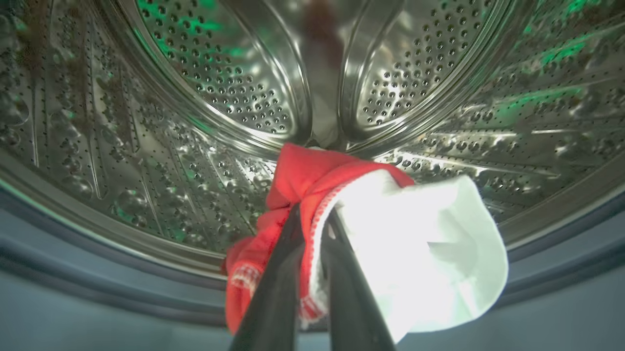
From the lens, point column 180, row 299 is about 17.5 centimetres away.
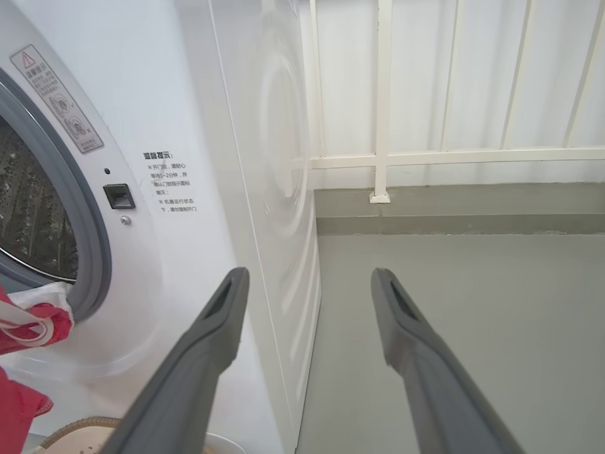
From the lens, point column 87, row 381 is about 37.2 centimetres away.
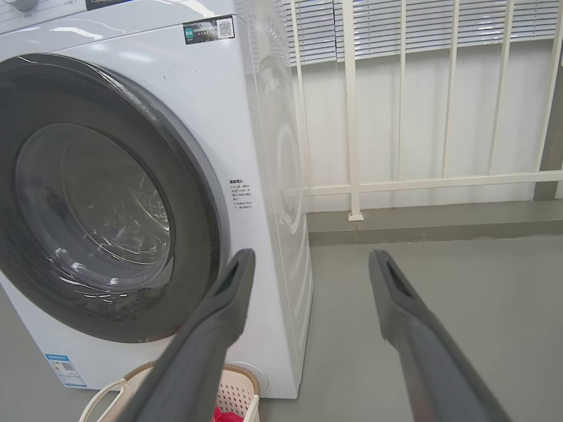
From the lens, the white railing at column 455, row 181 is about 114.0 centimetres away.
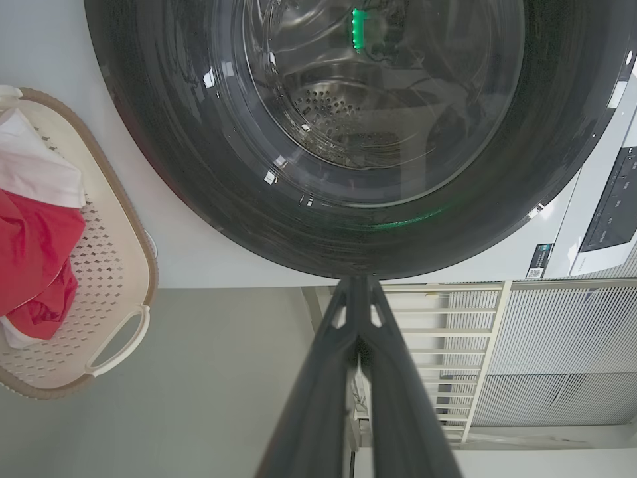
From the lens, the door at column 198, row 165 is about 36.4 centimetres away.
